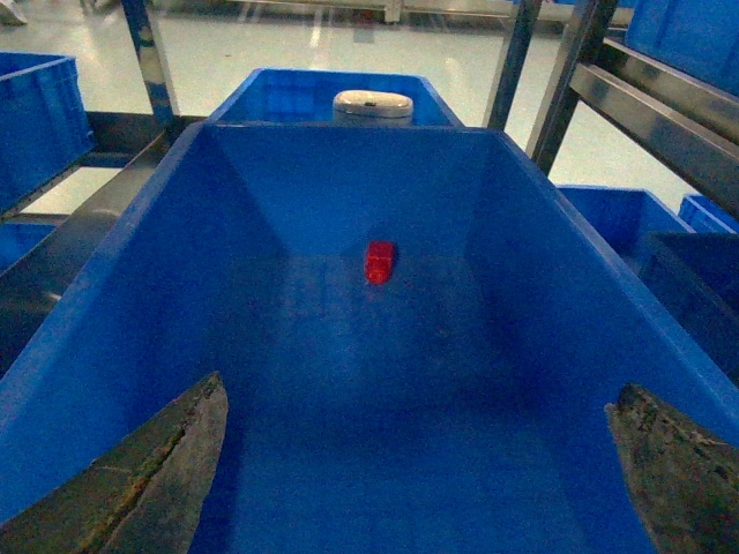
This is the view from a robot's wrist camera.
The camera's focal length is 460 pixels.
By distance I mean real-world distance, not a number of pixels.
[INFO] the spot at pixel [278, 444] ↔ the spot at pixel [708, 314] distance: 24.4 inches.
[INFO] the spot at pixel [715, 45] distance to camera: 27.6 inches.
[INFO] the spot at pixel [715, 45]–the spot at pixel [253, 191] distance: 28.8 inches.
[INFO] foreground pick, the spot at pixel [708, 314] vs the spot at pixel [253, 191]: The spot at pixel [253, 191].
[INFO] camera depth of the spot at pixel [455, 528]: 13.3 inches.
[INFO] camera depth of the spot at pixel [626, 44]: 34.4 inches.
